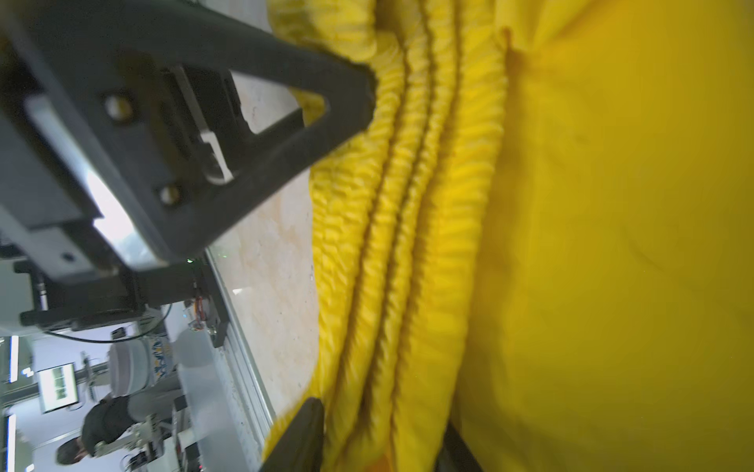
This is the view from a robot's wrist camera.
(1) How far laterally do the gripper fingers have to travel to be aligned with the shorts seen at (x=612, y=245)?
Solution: Close to 0.052 m right.
